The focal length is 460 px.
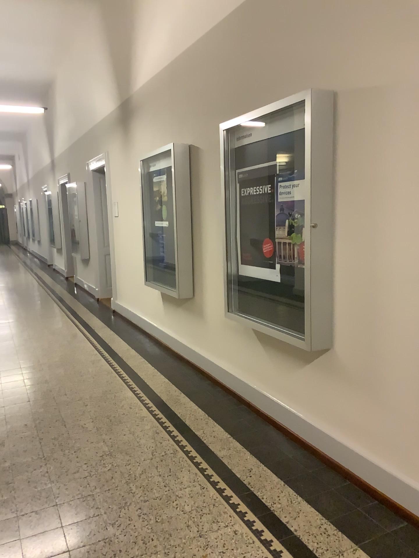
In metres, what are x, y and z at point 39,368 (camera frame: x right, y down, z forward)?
(-1.72, 0.97, 4.72)

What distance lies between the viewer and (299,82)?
9.30ft

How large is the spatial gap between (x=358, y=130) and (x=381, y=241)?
0.60m

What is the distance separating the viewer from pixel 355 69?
241cm

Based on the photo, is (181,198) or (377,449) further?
(181,198)

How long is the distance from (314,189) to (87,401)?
8.41ft

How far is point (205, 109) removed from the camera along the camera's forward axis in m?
4.03

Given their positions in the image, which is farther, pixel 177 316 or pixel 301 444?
pixel 177 316

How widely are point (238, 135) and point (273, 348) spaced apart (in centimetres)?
158

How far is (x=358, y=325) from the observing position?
2.57 meters

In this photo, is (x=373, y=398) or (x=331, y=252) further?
(x=331, y=252)

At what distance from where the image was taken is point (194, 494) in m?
2.55

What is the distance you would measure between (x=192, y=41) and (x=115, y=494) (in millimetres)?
3714

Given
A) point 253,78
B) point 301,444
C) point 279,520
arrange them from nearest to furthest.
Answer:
1. point 279,520
2. point 301,444
3. point 253,78

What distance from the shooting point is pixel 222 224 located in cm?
368

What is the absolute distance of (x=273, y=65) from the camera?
3.06m

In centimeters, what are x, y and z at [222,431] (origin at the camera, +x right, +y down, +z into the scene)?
(10, 113, 329)

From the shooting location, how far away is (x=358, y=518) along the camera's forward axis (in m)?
2.32

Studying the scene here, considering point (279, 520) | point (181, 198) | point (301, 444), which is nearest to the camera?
point (279, 520)

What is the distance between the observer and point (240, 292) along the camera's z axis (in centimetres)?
362

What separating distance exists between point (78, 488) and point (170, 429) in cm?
86

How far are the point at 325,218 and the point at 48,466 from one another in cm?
227

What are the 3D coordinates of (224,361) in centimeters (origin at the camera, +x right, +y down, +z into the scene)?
(14, 77, 403)
